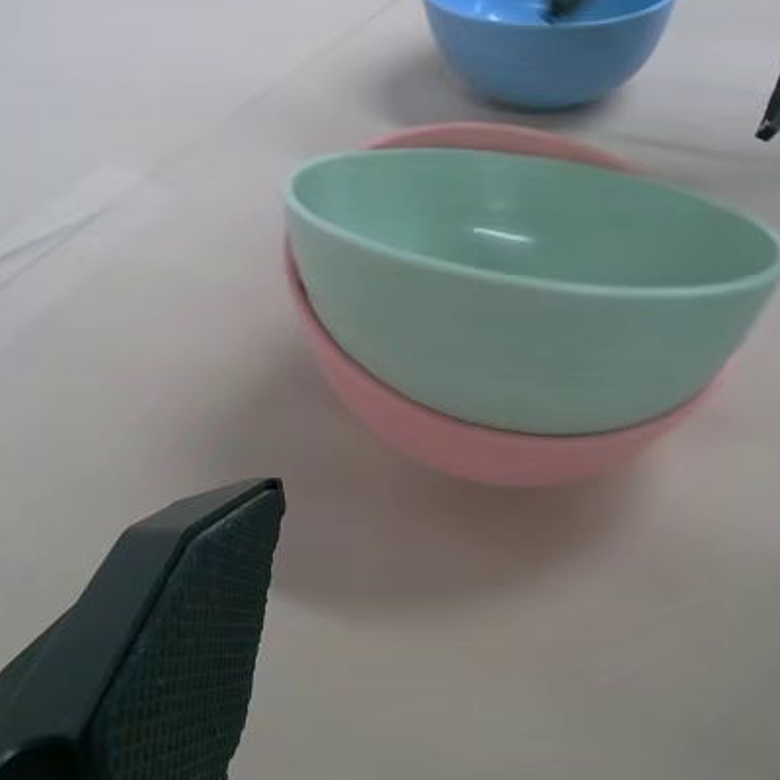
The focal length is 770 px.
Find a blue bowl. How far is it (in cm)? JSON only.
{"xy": [550, 28], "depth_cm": 34.5}
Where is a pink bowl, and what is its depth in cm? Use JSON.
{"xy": [480, 431], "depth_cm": 18.5}
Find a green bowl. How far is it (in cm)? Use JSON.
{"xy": [531, 285], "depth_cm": 15.5}
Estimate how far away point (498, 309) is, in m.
0.159
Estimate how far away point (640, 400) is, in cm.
18.2
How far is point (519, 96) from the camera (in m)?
0.382
